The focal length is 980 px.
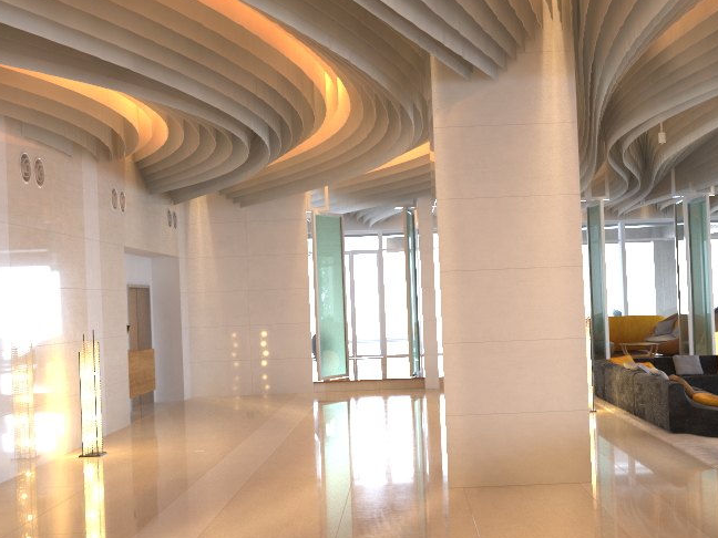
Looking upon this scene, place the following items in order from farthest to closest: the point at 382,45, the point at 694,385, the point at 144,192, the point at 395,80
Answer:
1. the point at 144,192
2. the point at 694,385
3. the point at 395,80
4. the point at 382,45

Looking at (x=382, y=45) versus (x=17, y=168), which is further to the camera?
(x=17, y=168)

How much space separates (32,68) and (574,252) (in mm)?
4631

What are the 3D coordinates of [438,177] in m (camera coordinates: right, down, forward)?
(0.69, -0.79, 8.51)

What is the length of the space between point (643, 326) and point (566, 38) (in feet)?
49.4

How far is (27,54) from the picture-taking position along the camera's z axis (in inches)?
298

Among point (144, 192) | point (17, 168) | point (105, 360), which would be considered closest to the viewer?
point (17, 168)

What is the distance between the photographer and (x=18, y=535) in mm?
7432

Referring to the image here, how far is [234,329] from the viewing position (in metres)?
18.5

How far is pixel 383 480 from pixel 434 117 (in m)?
3.30

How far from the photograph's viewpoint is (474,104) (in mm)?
8518

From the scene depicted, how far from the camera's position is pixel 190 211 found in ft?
61.0

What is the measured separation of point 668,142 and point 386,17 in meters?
7.83

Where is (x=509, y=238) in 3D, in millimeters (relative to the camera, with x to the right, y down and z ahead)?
(1302, -263, 8466)

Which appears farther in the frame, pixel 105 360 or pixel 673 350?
pixel 673 350

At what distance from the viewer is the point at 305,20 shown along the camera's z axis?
270 inches

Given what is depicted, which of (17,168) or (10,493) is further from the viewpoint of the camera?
(17,168)

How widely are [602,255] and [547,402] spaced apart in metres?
10.4

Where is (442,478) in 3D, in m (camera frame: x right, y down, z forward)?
(0.76, 1.91, 8.88)

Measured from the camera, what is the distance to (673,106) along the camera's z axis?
10337 millimetres

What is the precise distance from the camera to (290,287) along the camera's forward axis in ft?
60.5

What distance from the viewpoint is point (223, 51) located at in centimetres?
835

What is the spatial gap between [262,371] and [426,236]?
3963 millimetres
